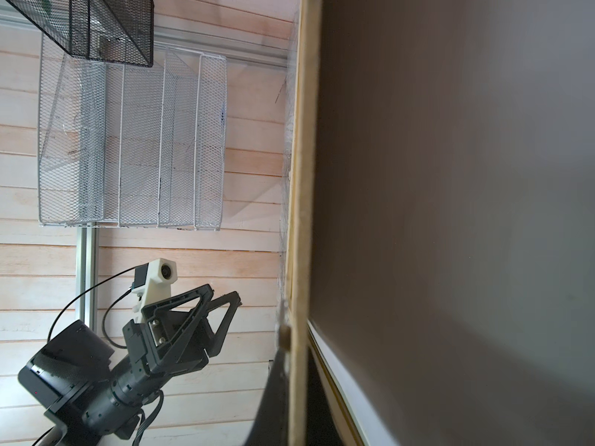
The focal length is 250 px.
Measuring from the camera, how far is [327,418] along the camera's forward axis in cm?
6.3

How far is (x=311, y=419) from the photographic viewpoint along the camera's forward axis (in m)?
0.06

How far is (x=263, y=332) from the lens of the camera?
0.67 metres

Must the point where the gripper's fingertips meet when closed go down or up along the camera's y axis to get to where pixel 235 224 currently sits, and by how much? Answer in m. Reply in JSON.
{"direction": "up", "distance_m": 0.046}

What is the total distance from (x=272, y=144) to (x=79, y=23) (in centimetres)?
39.4

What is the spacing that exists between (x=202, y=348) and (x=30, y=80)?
0.67m

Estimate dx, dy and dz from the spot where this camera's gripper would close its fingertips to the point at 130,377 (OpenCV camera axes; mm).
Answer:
(-183, 113, 182)

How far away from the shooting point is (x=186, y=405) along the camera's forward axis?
638mm

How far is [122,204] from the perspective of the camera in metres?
0.51

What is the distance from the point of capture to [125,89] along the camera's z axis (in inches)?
19.22

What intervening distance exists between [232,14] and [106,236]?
0.54 metres

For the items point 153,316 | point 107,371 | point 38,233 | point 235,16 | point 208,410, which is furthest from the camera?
point 208,410

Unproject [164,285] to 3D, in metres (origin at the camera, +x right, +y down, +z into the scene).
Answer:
(-0.186, 0.082, 0.346)

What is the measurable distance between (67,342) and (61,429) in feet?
0.30

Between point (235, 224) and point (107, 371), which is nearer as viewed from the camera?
point (107, 371)

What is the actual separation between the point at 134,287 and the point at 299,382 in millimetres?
341

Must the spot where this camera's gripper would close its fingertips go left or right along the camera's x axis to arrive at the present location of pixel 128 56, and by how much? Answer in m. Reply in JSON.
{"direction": "left", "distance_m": 0.290}

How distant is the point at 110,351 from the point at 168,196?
29.7cm

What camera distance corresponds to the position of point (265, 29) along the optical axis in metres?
0.53

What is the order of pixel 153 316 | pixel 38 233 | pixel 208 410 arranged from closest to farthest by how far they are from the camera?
pixel 153 316 < pixel 38 233 < pixel 208 410

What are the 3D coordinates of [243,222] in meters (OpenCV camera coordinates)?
(-0.142, -0.002, 0.638)

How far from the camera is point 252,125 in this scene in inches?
24.50

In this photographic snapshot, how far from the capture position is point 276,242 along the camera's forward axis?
2.156 feet

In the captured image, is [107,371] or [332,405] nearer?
[332,405]

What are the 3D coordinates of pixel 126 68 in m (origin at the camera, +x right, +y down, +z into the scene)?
(-0.332, -0.283, 0.471)

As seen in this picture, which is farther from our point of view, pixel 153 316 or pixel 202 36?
pixel 202 36

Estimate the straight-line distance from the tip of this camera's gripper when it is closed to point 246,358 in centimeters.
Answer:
65.1
